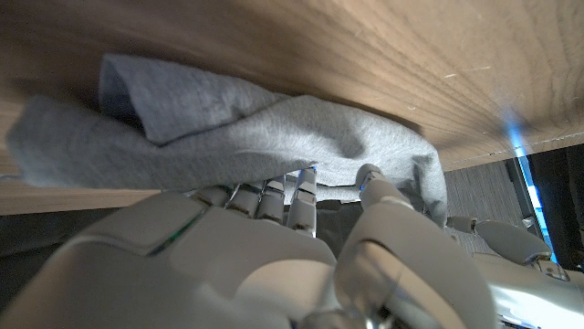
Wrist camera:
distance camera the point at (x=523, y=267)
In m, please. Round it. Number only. 0.22
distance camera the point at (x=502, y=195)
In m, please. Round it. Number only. 1.39
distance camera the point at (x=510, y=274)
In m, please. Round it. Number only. 0.22
